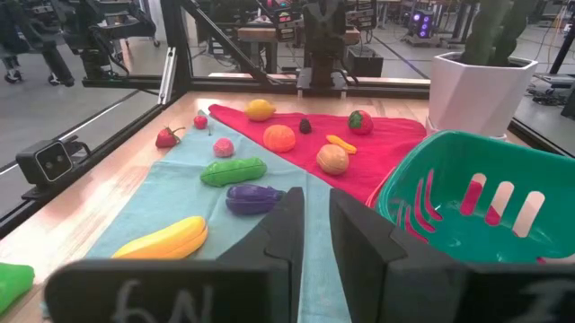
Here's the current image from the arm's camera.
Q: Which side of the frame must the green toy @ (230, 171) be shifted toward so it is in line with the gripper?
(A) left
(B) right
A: B
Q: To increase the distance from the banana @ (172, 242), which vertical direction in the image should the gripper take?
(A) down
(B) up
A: B
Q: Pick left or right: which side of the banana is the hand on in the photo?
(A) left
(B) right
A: B
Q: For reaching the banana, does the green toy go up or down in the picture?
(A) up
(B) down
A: B
